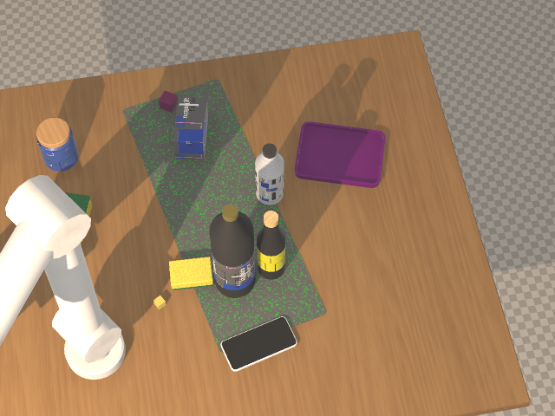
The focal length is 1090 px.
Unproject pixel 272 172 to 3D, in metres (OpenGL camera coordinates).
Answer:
(-0.010, 0.077, -2.339)

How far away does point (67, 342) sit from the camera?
226.3 cm

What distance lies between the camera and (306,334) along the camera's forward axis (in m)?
2.311

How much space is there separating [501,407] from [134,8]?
7.021 ft

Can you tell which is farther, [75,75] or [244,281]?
[75,75]

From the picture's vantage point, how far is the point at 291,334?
7.546 ft

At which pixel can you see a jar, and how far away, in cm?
(56, 144), 240.2 cm

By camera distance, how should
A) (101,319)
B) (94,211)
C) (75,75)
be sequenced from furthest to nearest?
(75,75) → (94,211) → (101,319)

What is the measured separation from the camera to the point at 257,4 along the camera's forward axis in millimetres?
3812

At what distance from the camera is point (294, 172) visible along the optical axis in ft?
8.199

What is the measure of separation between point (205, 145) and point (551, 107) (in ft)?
5.060

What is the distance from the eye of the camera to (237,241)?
2.135 metres

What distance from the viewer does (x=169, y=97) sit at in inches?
100.69

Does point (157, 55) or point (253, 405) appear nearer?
point (253, 405)

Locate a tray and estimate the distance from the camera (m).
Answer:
(340,154), 2.520 m

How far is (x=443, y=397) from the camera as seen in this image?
224.5 cm

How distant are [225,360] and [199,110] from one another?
0.582 meters

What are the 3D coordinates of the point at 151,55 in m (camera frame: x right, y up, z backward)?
(-0.427, 0.518, -3.707)

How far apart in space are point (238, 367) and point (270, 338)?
92mm
